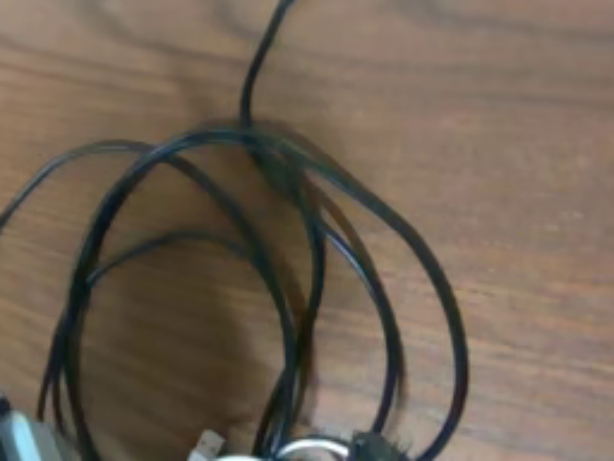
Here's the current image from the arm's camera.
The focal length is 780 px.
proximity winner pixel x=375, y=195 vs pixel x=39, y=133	Pixel x=375, y=195.
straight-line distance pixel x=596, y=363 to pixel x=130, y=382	22.3 centimetres.
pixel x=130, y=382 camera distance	41.8 centimetres.
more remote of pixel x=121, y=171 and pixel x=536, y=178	Pixel x=121, y=171.
